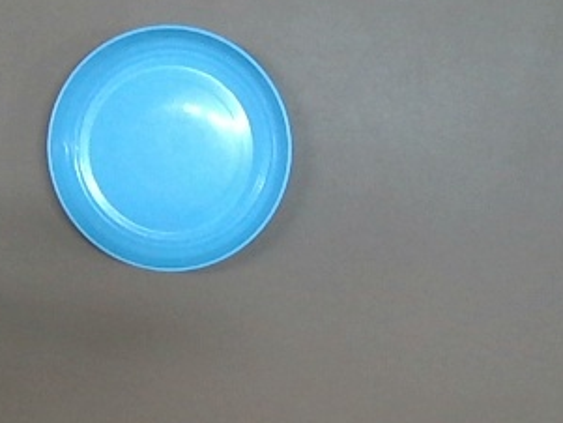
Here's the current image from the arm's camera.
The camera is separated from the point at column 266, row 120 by 60.0 cm.
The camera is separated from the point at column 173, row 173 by 60.3 cm.
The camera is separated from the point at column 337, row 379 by 63.6 cm.
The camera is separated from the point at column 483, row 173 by 62.8 cm.
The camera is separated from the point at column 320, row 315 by 62.9 cm.
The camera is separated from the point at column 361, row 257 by 62.7 cm.
